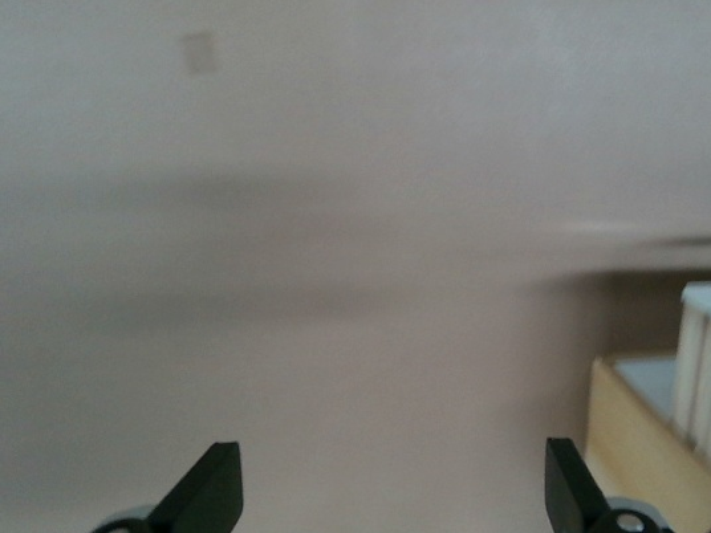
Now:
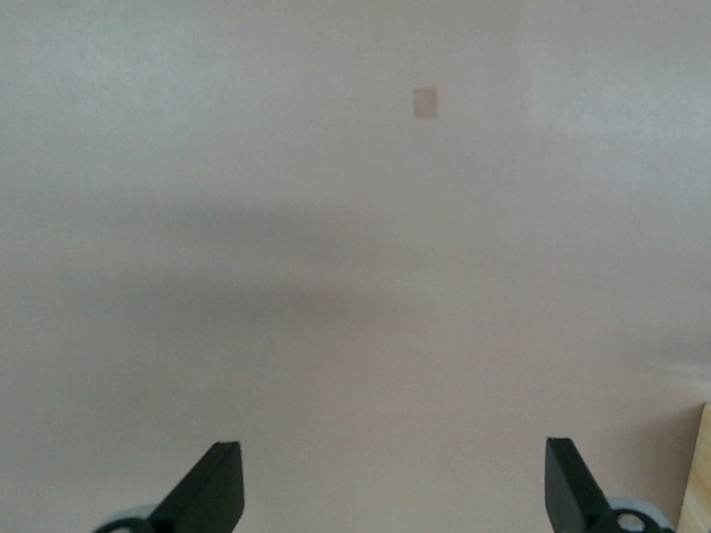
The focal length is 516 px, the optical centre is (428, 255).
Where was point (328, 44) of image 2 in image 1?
out of view
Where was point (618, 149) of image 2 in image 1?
[453, 83]
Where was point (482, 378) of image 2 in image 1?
[343, 373]
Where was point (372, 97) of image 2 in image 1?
[129, 52]
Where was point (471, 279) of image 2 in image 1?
[306, 263]
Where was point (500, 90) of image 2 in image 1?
[295, 25]
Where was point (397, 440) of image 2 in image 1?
[260, 459]
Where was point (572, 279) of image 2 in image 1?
[425, 245]
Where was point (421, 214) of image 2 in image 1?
[228, 194]
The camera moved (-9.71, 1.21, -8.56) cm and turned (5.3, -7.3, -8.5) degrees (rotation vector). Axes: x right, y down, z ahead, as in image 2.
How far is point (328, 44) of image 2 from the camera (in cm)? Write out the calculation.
In image 1: out of view, so can't triangulate
Depth by eye ~ 50.4 cm
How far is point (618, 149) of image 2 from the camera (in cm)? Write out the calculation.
In image 1: (453, 83)
Lens distortion: small
Without the rotation = (453, 83) rotated by (-5.3, 7.3, 8.5) degrees = (540, 142)
Parallax in x = 540 - 618 = -78 px
Pixels from centre = 540 - 428 = 112 px
Depth = (focal length * move right - pixels from centre * move ahead) / parallax = (516 * (-9.71) - 112 * (-8.56)) / (-78) = (-5010.36 - (-958.72)) / (-78) = -4051.64 / (-78) = 51.9 cm
